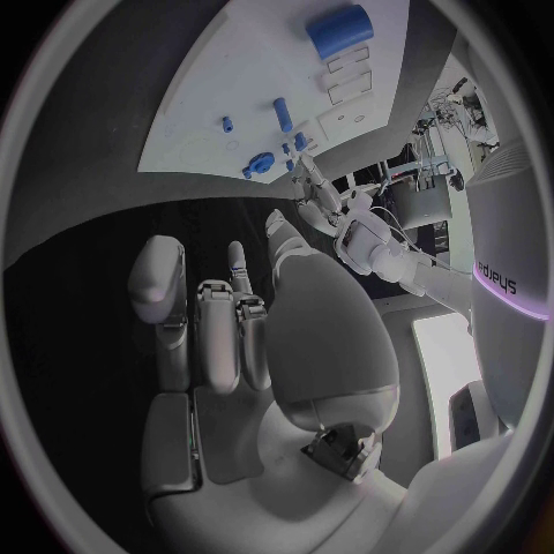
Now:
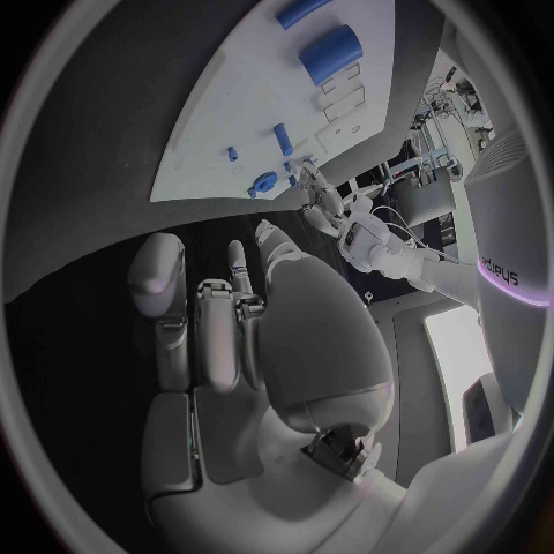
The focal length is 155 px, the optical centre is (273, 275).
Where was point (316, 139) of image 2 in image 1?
[318, 122]
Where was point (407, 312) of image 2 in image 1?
[396, 313]
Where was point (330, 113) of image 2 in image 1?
[335, 95]
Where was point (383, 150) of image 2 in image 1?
[385, 147]
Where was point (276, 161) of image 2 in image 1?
[274, 140]
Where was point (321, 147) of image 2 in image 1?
[322, 132]
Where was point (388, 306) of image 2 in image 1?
[377, 305]
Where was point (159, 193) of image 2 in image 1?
[148, 162]
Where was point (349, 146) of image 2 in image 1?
[350, 136]
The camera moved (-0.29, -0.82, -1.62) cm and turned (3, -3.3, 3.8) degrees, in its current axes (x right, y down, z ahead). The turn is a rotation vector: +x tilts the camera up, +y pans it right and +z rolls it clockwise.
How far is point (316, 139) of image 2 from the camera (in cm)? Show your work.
In image 1: (318, 122)
Lens distortion: too large to triangulate
Depth by eye ≈ 25.7 cm
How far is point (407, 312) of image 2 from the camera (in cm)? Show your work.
In image 1: (396, 313)
Lens distortion: too large to triangulate
Depth by eye ≈ 216.8 cm
